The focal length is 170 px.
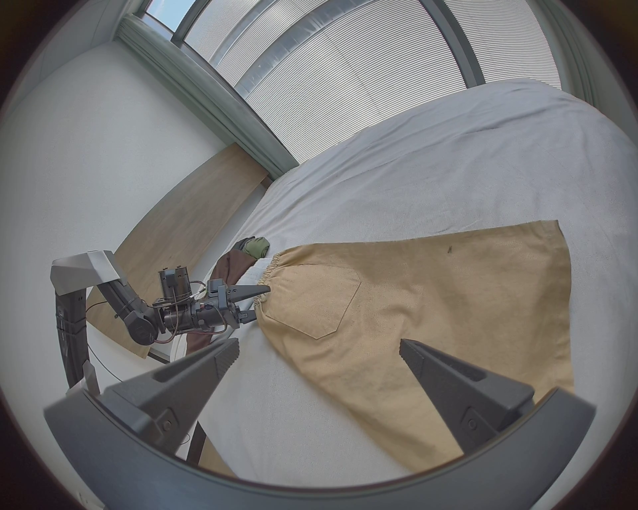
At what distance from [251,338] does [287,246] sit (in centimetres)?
25.4

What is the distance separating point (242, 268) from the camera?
49.3cm

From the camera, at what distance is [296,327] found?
239 mm

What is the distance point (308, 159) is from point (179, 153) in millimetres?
928

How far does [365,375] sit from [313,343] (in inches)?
3.27

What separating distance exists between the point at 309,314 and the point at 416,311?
143 mm

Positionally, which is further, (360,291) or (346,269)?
(346,269)

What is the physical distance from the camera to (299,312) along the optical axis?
0.25 m

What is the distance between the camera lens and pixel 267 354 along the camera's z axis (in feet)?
0.93

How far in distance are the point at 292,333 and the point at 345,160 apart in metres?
0.68

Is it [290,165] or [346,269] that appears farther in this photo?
[290,165]

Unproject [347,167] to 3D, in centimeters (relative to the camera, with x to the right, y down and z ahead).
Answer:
(10.5, -32.2, 58.6)

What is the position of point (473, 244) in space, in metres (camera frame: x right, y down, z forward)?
(0.170, -0.011, 0.149)

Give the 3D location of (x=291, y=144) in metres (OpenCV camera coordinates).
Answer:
(-0.213, -0.872, 1.206)

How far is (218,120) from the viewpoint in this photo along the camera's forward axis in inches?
38.32

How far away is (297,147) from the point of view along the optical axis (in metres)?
1.21

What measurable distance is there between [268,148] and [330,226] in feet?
3.63

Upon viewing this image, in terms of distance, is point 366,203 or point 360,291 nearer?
point 360,291

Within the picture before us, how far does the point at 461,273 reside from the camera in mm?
153

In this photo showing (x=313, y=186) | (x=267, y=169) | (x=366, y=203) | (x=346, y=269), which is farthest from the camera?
(x=267, y=169)

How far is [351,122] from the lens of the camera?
977 mm

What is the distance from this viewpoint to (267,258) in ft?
1.61

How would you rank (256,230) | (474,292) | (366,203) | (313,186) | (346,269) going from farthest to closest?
(256,230) → (313,186) → (366,203) → (346,269) → (474,292)
